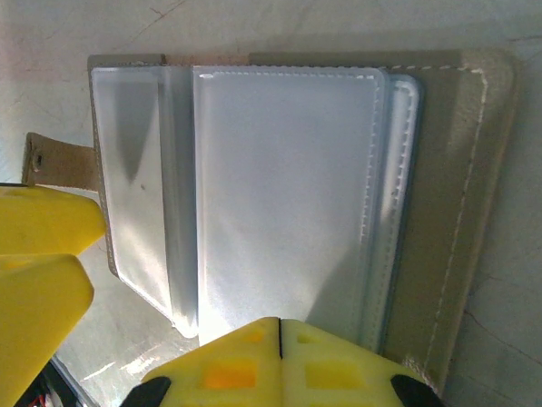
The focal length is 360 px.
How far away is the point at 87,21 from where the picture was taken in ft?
0.50

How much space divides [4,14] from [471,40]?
10.71 inches

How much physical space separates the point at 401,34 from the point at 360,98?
1.5cm

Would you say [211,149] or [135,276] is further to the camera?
[135,276]

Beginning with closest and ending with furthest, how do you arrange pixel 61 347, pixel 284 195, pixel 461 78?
pixel 461 78 → pixel 284 195 → pixel 61 347

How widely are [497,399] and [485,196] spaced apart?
0.04 metres

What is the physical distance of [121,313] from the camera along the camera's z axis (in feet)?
0.67

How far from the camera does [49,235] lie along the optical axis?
0.14 metres

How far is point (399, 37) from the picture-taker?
7.0cm

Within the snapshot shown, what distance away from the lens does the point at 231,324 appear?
0.362 ft

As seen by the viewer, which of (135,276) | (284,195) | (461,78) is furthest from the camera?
(135,276)

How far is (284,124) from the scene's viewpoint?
8.1 cm

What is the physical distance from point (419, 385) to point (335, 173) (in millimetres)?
42

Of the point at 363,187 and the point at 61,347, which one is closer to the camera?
the point at 363,187

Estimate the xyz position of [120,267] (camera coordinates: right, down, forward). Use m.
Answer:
(-0.066, 0.028, 0.157)

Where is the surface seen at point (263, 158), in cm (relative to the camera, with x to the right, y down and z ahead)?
(-0.2, -1.1, 8.7)

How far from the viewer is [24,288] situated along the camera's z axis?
8.1 centimetres

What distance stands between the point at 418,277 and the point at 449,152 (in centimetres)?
2.8

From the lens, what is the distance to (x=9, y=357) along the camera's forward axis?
77mm

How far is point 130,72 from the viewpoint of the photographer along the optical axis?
0.12 m

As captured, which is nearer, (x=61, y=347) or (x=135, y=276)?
(x=135, y=276)

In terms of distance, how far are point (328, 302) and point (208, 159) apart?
50 millimetres

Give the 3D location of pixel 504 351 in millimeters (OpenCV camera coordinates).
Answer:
(46, 29, 70)
